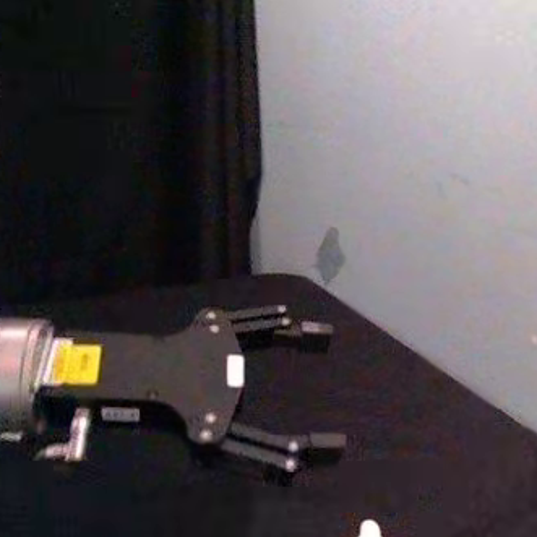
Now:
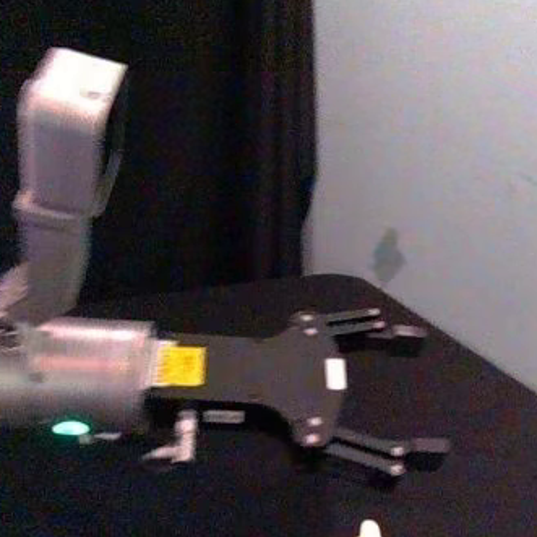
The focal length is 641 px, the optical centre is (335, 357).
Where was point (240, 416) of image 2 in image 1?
[136, 413]
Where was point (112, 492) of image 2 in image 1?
[32, 493]
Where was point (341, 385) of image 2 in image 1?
[240, 382]
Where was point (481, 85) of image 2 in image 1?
[410, 85]
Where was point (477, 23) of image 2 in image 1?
[405, 24]
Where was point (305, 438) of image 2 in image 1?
[200, 435]
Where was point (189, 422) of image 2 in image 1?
[82, 420]
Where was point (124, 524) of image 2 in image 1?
[40, 526]
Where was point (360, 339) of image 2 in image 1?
[269, 336]
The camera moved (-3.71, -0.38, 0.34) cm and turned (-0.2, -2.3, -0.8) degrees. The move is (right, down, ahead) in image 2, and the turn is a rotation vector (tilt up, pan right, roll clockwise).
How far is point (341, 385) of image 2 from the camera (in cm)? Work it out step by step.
Same point in image 1: (240, 382)
Lens distortion: small
Corrected for the turn = (240, 382) rotated by (0.2, 2.3, 0.8) degrees = (266, 378)
Disparity in x = 266 − 341 = -75 px
Pixels from centre = 266 − 335 = -69 px
Depth = (focal length × move right − pixels from centre × move ahead) / disparity = (641 × (-3.71) − (-69) × 0.34) / (-75) = (-2378.11 − (-23.46)) / (-75) = -2354.65 / (-75) = 31.4 cm
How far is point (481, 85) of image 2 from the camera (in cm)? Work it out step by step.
Same point in image 1: (410, 85)
Lens distortion: small
Corrected for the turn = (410, 85) rotated by (0.2, 2.3, 0.8) degrees = (440, 82)
Disparity in x = 440 − 481 = -41 px
Pixels from centre = 440 − 335 = 105 px
Depth = (focal length × move right − pixels from centre × move ahead) / disparity = (641 × (-3.71) − 105 × 0.34) / (-41) = (-2378.11 − 35.7) / (-41) = -2413.81 / (-41) = 58.9 cm
